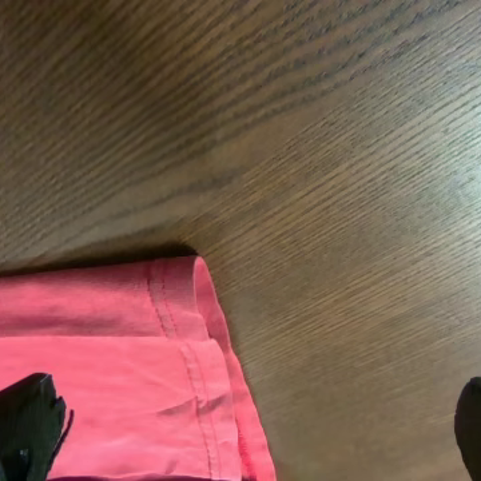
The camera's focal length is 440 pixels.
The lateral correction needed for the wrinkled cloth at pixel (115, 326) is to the left.
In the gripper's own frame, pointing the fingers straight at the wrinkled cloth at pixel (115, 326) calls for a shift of 65 mm left and 47 mm down.
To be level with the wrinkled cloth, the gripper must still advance 90 mm.
